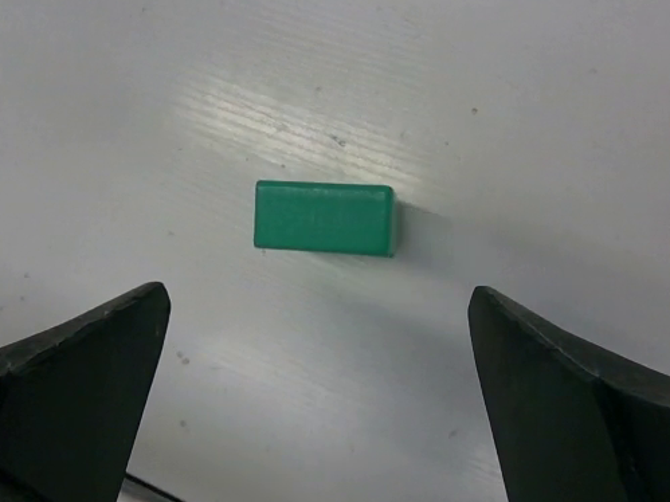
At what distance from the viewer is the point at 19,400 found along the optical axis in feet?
0.272

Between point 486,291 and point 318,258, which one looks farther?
point 318,258

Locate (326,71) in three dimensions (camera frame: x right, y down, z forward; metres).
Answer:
(-0.005, -0.102, 0.295)

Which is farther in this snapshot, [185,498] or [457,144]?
[185,498]

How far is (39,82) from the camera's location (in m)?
0.325

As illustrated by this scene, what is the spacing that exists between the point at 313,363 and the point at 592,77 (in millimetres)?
219

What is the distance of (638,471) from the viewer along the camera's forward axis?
0.067 m

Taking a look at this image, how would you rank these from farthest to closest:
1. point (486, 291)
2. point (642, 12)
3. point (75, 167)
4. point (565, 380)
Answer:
point (75, 167), point (642, 12), point (486, 291), point (565, 380)

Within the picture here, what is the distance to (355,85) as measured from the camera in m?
0.293

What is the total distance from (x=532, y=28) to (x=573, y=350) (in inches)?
9.22

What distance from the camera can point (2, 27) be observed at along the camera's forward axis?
32.7cm

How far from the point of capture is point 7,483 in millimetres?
81

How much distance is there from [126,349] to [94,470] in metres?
0.026

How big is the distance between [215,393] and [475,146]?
209 mm

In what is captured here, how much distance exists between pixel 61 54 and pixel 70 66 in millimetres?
10

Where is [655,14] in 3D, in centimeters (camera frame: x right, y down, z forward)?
(16.7, -12.3, 26.5)

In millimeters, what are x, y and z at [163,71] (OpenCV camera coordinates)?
(-103, -107, 311)

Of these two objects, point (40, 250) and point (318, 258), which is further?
point (40, 250)

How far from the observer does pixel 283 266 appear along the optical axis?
0.308 m

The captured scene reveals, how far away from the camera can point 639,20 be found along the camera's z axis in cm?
26.7

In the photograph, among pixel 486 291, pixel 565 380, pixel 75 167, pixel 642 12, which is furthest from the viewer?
pixel 75 167

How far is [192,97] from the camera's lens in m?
0.309

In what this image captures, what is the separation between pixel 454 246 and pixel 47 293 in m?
0.254
